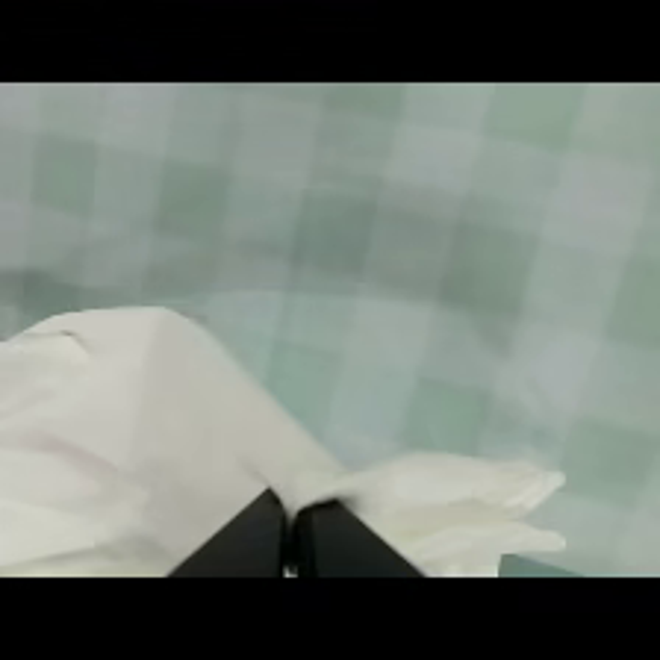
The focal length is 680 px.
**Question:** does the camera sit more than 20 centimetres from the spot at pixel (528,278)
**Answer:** yes

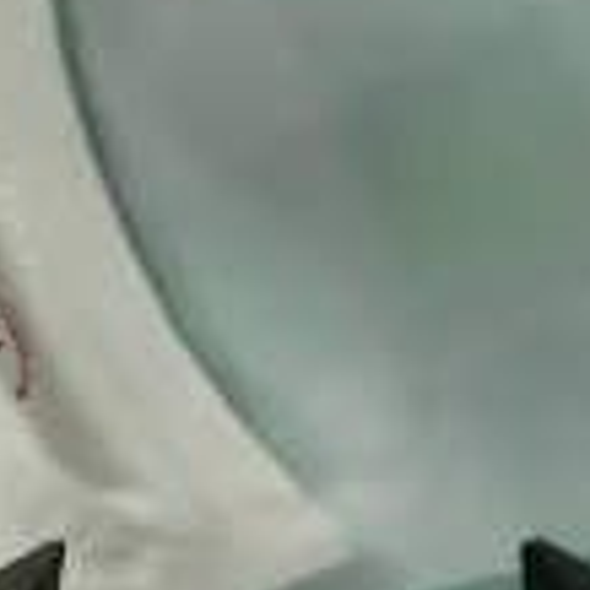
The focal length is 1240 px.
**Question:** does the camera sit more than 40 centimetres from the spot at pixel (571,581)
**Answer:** no

